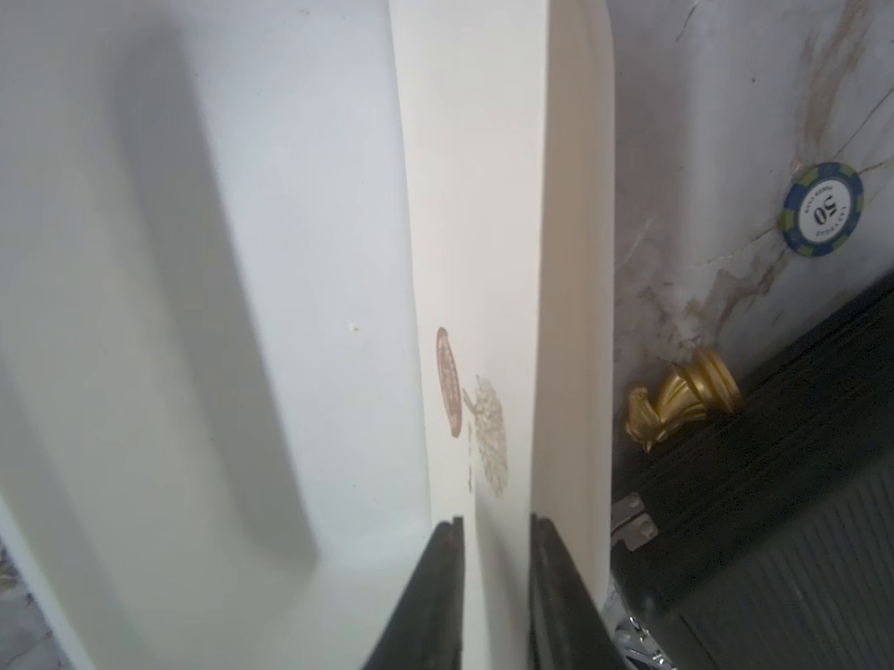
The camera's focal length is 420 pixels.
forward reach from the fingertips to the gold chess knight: 9.0 centimeters
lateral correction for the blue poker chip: right by 14.7 centimeters
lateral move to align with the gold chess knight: right by 8.1 centimeters
